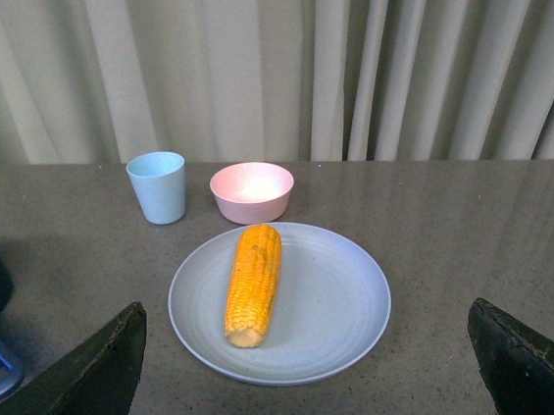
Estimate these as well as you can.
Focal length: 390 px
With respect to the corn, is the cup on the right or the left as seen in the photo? Left.
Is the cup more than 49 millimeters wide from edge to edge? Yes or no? Yes.
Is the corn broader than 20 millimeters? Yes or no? Yes.
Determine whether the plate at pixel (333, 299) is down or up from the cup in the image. Down.
